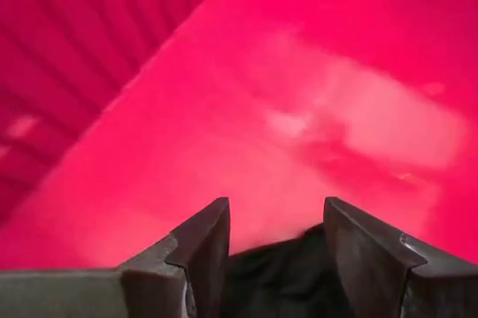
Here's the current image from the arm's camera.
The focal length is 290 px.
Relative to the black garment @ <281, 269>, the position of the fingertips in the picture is higher.
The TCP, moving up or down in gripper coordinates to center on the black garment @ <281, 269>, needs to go 9.9 cm down.
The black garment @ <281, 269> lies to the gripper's right.
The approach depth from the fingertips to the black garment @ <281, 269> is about 8.3 cm.
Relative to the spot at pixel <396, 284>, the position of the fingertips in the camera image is higher.
